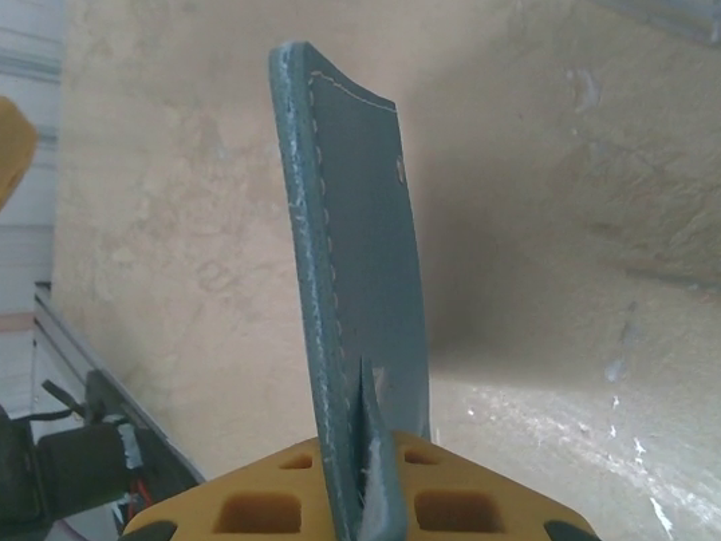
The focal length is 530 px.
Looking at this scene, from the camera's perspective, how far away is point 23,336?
644 millimetres

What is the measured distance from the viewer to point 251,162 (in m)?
0.30

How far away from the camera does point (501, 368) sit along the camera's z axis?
19.2 centimetres

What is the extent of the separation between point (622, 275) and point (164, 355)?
32.9 cm

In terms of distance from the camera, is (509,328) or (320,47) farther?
(320,47)

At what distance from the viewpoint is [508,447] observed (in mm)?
192

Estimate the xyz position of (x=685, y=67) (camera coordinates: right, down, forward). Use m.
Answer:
(0.091, -0.057, 0.147)

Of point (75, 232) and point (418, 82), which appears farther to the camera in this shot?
point (75, 232)

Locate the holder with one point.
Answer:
(354, 220)

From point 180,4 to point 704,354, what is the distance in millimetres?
362

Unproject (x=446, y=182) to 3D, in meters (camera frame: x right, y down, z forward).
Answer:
(0.034, -0.034, 0.206)

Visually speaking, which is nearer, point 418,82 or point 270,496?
point 270,496

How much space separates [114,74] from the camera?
43.9cm

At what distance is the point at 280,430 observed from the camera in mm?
291

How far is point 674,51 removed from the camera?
14.9 centimetres

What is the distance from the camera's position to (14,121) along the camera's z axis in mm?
179

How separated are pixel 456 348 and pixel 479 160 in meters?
0.07

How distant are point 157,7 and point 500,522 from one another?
1.366 feet
